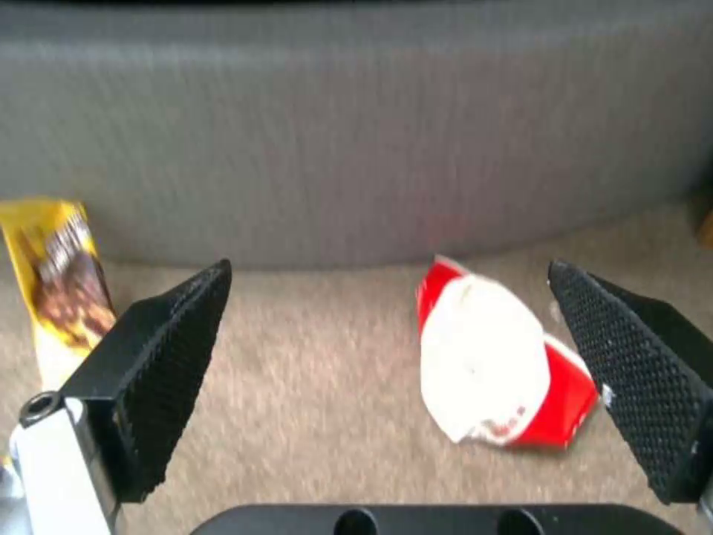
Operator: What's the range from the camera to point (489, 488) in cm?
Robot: 27.8
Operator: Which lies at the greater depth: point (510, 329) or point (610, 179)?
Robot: point (610, 179)
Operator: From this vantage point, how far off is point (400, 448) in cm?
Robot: 28.3
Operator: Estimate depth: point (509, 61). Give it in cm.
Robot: 24.8
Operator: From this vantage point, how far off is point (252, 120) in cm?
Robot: 26.0
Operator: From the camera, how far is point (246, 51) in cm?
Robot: 22.9
